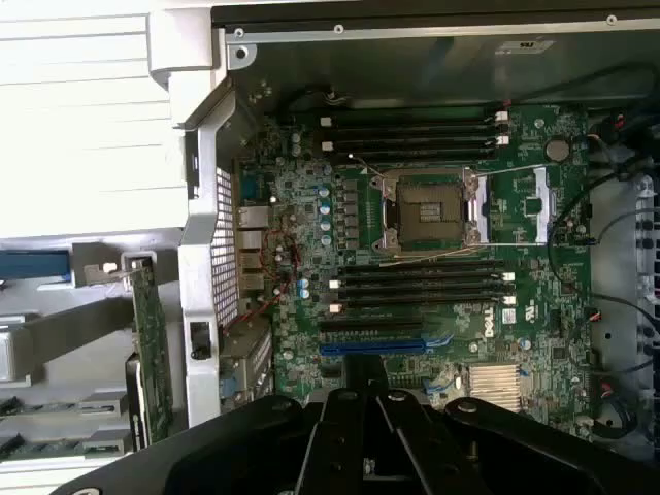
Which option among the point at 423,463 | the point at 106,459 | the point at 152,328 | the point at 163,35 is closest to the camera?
the point at 423,463

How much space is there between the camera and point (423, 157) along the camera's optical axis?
0.36 meters

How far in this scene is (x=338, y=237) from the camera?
1.180 ft

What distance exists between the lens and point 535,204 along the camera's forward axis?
361 mm

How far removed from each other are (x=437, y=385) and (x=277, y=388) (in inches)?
5.68

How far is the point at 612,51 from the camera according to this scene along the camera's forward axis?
25.0 cm

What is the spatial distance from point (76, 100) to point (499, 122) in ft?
1.24

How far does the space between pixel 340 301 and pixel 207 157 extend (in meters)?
0.18

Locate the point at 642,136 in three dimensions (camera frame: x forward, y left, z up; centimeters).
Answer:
(36.0, -28.2, 10.4)

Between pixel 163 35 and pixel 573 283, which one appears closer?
pixel 163 35

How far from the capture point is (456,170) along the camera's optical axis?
0.36 metres

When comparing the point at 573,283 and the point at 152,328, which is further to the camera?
the point at 573,283

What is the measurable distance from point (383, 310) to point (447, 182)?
127 millimetres

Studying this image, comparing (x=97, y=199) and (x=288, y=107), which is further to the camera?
(x=97, y=199)

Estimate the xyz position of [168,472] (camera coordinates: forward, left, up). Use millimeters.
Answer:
(76, 30, -42)

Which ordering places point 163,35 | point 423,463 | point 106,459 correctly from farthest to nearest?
1. point 106,459
2. point 163,35
3. point 423,463

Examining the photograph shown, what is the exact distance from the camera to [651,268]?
1.194ft

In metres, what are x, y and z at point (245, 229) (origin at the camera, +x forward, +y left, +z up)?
(0.335, 0.069, 0.019)

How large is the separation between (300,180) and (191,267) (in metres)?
0.17

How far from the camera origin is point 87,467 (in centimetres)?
35.7

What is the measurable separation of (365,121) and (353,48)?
0.14 meters

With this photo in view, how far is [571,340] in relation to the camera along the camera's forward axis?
0.36 metres

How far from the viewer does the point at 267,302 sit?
1.161 ft
